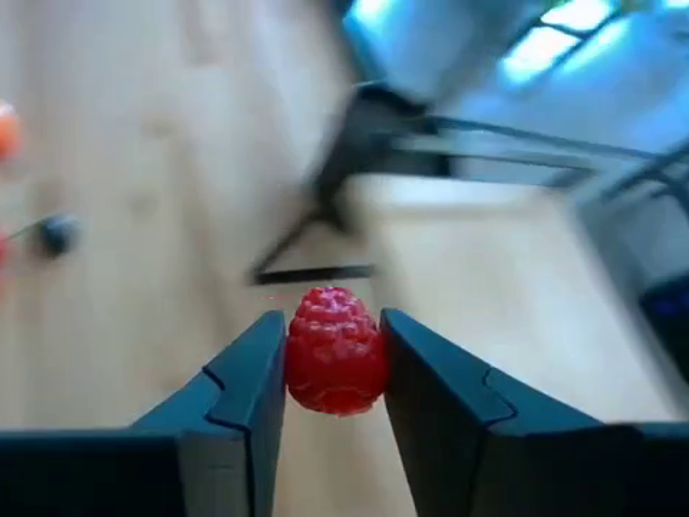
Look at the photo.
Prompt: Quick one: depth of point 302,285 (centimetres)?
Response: About 39.6 centimetres

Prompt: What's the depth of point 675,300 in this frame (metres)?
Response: About 2.356 metres

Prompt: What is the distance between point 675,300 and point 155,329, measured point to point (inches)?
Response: About 104.3 inches

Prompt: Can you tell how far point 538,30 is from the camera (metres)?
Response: About 3.250 metres

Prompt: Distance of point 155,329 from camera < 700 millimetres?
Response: Yes

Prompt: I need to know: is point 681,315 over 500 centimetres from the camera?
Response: No

